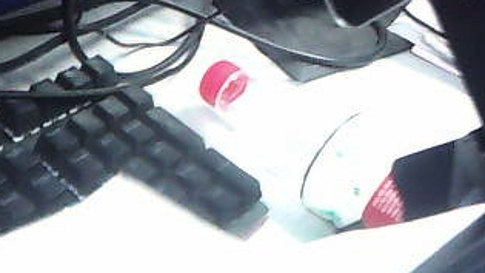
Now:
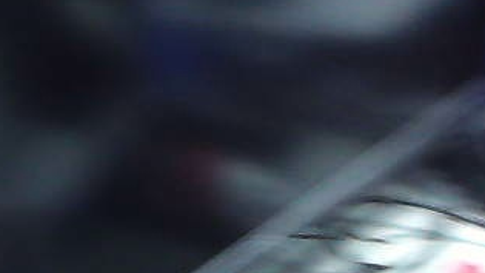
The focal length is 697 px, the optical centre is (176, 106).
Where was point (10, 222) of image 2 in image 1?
out of view
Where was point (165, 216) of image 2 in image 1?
out of view
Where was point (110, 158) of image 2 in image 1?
out of view
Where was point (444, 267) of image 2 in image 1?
[193, 77]
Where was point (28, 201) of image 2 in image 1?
out of view
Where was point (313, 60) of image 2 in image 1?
out of view
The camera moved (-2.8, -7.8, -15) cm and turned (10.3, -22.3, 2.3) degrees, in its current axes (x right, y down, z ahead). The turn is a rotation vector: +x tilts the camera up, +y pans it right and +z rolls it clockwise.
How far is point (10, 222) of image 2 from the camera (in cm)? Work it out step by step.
Match in image 1: out of view, so can't triangulate
Estimated depth ~ 30.7 cm
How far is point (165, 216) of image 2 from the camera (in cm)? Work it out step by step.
Match in image 1: out of view, so can't triangulate
Estimated depth ~ 37.3 cm
